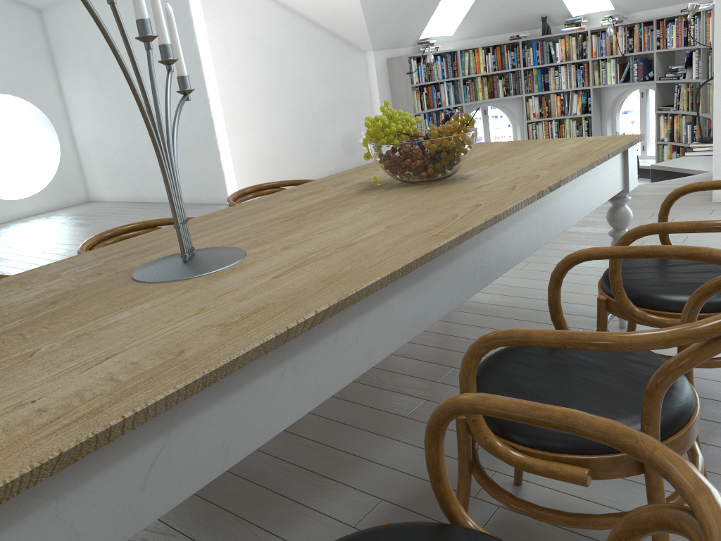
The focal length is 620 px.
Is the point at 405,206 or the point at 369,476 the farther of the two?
the point at 369,476

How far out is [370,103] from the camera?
860 cm

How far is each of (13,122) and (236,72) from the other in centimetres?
1041

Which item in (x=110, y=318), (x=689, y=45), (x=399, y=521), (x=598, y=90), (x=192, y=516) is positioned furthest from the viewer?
(x=598, y=90)

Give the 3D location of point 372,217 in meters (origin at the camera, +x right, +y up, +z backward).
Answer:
(0.03, 0.09, -1.69)

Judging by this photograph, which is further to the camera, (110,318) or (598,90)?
(598,90)

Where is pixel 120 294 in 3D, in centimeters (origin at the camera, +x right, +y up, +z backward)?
(-50, -9, -131)

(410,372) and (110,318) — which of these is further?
(410,372)

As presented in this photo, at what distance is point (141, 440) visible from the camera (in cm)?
85

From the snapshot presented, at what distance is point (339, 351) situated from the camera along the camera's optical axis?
3.79 feet

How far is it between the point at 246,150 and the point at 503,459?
6.18m

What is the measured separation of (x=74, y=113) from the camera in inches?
339

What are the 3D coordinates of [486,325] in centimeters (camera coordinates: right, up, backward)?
(58, -34, -285)

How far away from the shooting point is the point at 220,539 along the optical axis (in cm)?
173

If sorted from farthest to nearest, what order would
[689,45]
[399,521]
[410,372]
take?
[689,45] > [410,372] > [399,521]

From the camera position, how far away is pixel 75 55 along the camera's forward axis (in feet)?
26.8

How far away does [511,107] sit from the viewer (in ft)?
31.2

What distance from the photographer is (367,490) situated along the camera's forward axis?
184cm

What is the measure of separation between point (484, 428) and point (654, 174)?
5375 millimetres

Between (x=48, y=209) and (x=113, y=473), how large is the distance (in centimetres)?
880

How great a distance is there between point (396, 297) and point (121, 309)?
0.54m

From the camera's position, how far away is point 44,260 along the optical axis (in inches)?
218

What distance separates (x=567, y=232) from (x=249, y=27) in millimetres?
4476
